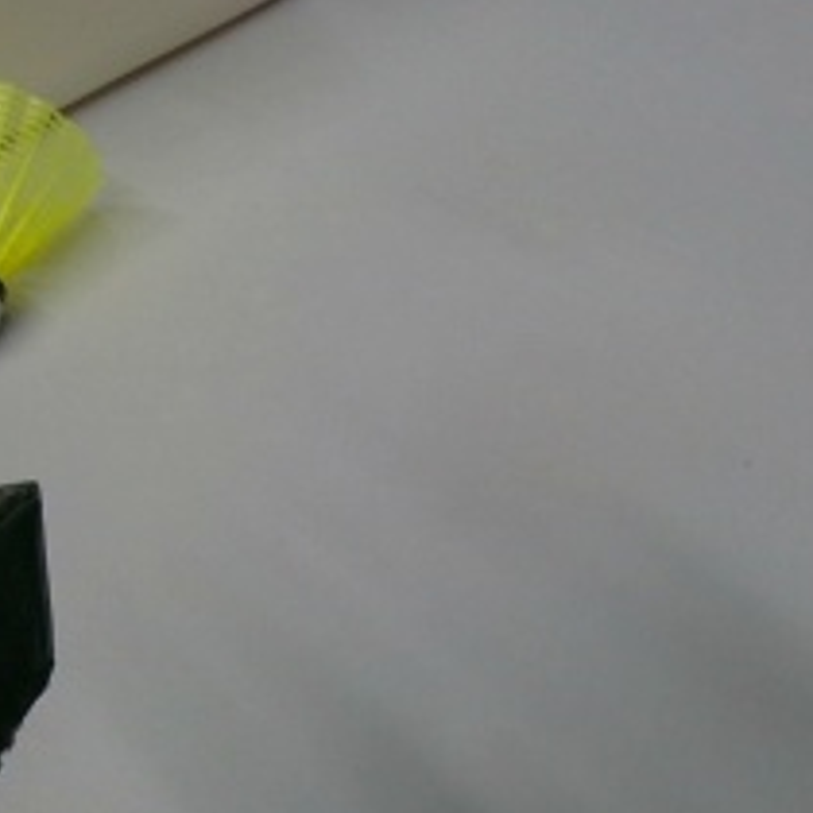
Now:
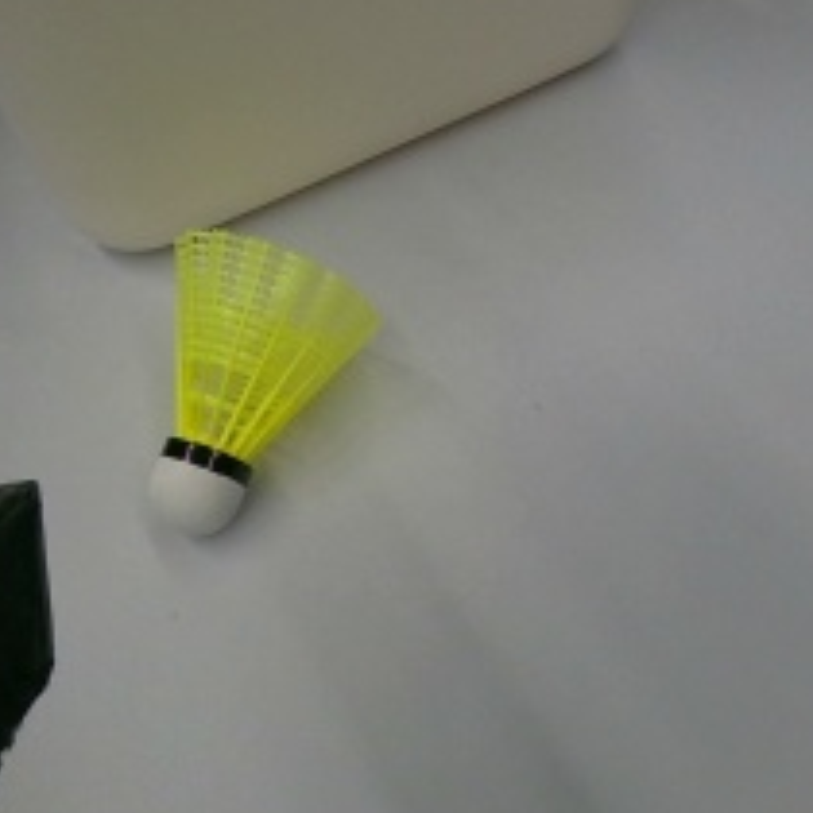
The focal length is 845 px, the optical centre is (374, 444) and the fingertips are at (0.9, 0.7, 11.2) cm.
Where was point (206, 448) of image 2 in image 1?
out of view
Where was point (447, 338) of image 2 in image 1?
[176, 184]
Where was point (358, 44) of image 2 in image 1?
out of view
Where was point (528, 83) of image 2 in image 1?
[222, 14]
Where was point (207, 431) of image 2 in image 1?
out of view
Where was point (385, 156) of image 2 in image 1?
[112, 87]
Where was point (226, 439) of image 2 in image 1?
out of view
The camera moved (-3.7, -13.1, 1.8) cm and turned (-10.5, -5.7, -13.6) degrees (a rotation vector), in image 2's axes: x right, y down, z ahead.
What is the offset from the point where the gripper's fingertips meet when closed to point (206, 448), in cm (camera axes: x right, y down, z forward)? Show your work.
Same point in image 1: out of view, so can't triangulate
Depth ≈ 23.4 cm
Right of the camera = (x - centre x) · depth / focal length = (206 - 374) · 23.4 / 845 = -4.7 cm
Down from the camera = (y - centre y) · depth / focal length = (448 - 444) · 23.4 / 845 = 0.1 cm
From the fingertips = (right, down, depth) - fingertips = (-4.7, 0.1, 23.4) - (0.9, 0.7, 11.2) = (-5.6, -0.6, 12.2) cm
If I closed now, would that point be between the fingertips? no
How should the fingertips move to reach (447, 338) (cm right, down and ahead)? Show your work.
Same point in image 1: (176, 184)
Lens distortion: small
With the camera's turn undone = (176, 184) rotated by (10.5, 5.7, 13.6) degrees = (340, -24)
Parallax in y = -24 - 338 = -362 px
Pixels from centre = -24 - 444 = -468 px
Depth = (focal length · move down - pixels from centre · move ahead) / parallax = (845 · (-13.1) - (-468) · 1.8) / (-362) = (-11069.5 - (-842.4)) / (-362) = -10227.1 / (-362) = 28.3 cm
Right of the camera = (x - centre x) · depth / focal length = (447 - 374) · 28.3 / 845 = 2.4 cm
Down from the camera = (y - centre y) · depth / focal length = (338 - 444) · 28.3 / 845 = -3.6 cm
From the fingertips = (right, down, depth) - fingertips = (2.4, -3.6, 28.3) - (0.9, 0.7, 11.2) = (1.5, -4.3, 17.1) cm
If I closed now, would that point be between the fingertips? no
